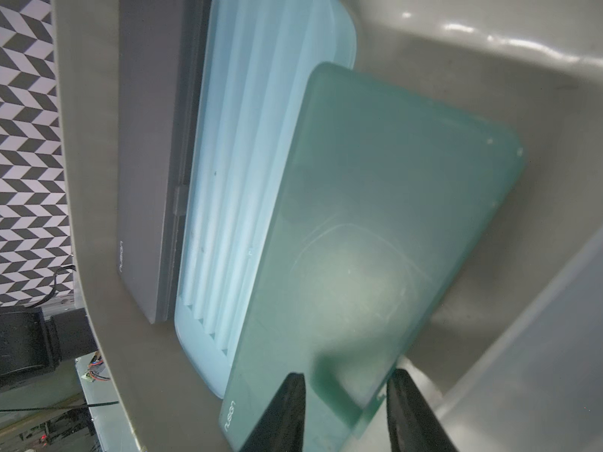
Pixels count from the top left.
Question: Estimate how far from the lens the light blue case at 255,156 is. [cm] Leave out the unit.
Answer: 12.1

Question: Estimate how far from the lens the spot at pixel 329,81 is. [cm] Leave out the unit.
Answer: 8.0

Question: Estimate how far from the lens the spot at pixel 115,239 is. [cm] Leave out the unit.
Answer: 21.3

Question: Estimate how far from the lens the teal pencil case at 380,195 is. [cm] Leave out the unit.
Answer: 7.3

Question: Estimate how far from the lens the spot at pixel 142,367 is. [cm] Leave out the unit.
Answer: 18.8

